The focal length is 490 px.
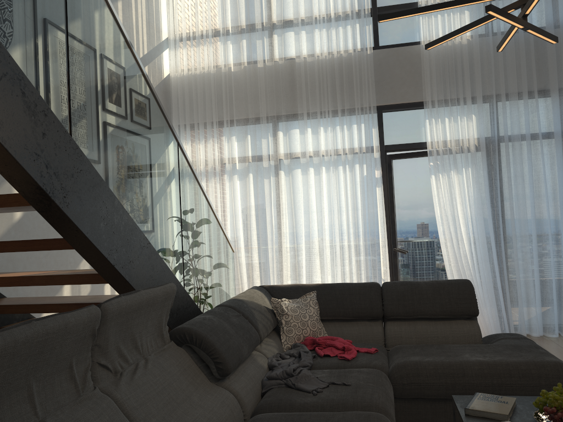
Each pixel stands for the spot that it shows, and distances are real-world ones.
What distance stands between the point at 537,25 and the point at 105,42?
15.1 feet

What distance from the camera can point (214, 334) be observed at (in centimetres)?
238

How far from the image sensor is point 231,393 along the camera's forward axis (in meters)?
2.26

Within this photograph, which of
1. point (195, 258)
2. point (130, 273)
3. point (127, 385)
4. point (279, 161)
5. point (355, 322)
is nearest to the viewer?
point (127, 385)

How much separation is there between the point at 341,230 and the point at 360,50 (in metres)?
1.97

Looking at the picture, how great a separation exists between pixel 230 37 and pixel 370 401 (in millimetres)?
4364

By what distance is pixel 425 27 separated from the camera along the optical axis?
5061 millimetres

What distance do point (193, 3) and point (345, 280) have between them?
3595 millimetres

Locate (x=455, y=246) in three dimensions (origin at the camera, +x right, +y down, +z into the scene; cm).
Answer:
(173, 35, 485)

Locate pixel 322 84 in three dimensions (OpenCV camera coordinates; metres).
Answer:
(0.44, -1.37, 5.27)

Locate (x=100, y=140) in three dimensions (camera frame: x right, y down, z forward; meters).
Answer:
(-0.77, -0.30, 2.08)

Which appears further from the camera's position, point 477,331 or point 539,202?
point 539,202

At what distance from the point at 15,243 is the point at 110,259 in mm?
439

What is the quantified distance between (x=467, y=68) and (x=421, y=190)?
1355 mm

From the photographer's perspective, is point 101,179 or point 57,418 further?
point 101,179

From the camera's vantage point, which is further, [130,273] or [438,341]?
[438,341]

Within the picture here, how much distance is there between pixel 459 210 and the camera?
495 cm

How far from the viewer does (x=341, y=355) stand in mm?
2937

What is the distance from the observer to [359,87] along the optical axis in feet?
17.1

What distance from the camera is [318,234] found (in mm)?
5233

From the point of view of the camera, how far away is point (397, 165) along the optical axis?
5.55 meters

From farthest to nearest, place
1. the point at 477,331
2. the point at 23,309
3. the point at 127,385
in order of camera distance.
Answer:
1. the point at 477,331
2. the point at 23,309
3. the point at 127,385

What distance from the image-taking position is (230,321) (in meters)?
2.67
